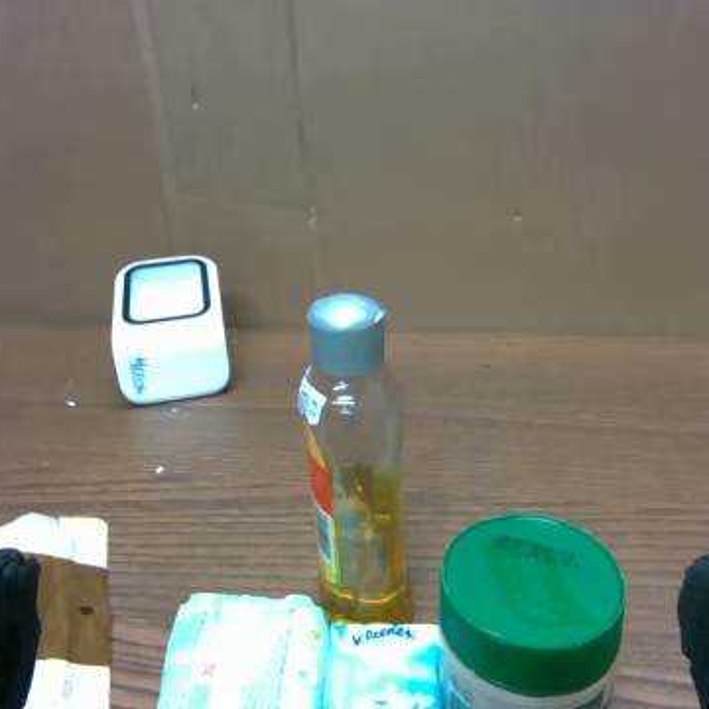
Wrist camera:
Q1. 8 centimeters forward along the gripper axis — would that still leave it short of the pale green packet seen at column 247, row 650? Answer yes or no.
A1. Yes

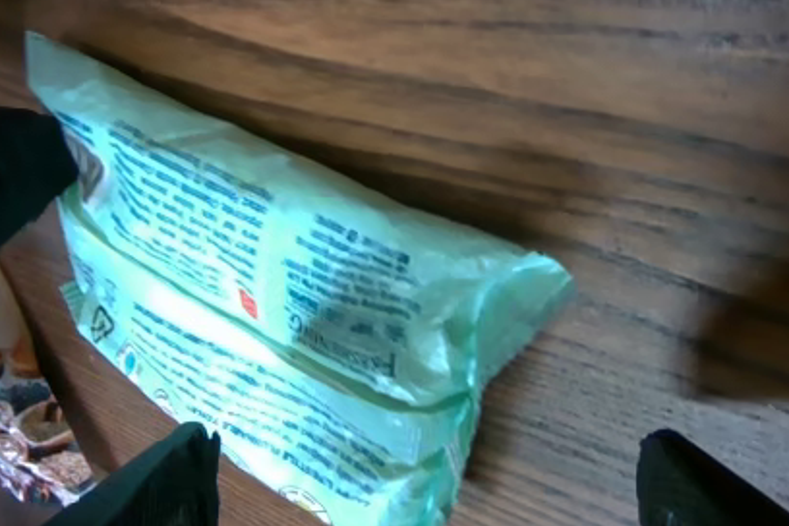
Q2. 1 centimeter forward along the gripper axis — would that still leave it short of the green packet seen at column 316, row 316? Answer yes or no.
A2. Yes

